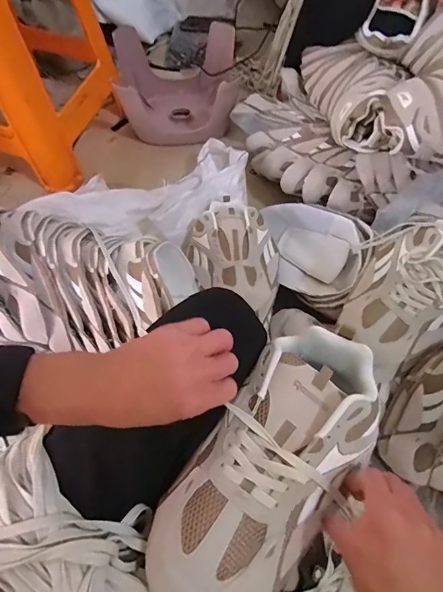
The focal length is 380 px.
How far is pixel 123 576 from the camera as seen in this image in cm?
29.7

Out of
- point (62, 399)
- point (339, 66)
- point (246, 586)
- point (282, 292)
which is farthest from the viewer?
point (339, 66)

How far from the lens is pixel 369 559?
0.275m

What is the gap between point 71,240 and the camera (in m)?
0.602

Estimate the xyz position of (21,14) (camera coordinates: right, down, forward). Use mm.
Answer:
(-529, -743, 1008)

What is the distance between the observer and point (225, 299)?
0.410 m

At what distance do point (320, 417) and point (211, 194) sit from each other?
0.560 meters

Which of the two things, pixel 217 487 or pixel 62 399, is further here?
pixel 217 487

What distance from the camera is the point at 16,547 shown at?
0.929 ft

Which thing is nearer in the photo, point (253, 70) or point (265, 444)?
point (265, 444)

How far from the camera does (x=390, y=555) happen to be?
0.877ft

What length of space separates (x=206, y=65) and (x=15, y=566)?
43.34 inches

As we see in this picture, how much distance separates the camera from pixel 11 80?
75.0cm

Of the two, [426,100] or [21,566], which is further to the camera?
[426,100]

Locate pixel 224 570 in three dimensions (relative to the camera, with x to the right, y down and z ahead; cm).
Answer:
(0.2, 20.0, 27.9)

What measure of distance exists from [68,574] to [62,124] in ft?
2.800

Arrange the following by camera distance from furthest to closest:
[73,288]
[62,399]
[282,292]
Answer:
[282,292], [73,288], [62,399]

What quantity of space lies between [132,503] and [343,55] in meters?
0.906

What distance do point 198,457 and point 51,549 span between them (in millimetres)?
128

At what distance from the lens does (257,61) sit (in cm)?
112.9

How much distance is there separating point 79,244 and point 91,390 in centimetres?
38.3

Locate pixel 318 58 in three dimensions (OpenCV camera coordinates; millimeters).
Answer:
(217, -531, 856)

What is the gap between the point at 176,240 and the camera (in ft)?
2.486
